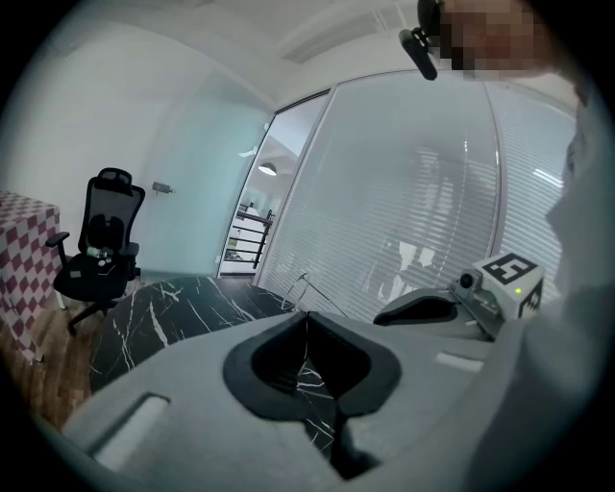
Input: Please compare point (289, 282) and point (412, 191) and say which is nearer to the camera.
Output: point (412, 191)
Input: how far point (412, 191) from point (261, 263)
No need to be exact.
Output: 101 centimeters
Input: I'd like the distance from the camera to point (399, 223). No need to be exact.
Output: 55 centimeters
